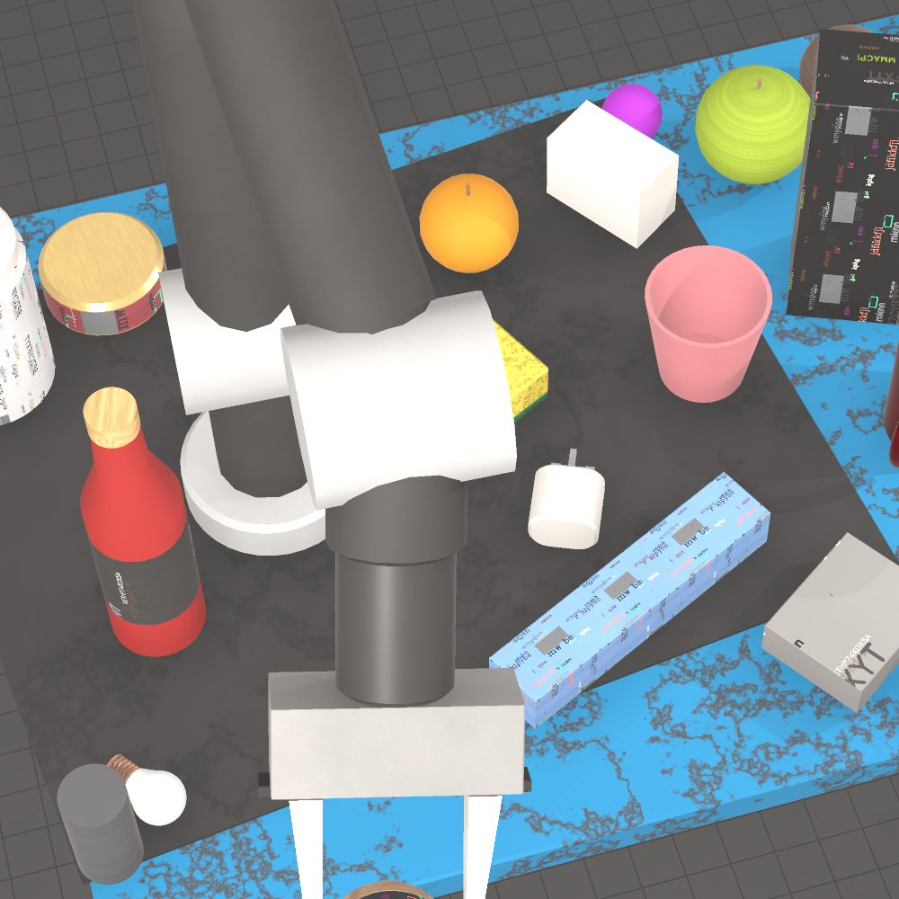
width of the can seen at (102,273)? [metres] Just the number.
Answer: 0.08
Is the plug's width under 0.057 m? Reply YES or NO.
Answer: YES
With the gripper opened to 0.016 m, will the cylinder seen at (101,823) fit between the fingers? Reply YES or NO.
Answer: NO
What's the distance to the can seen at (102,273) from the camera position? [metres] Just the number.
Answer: 1.77
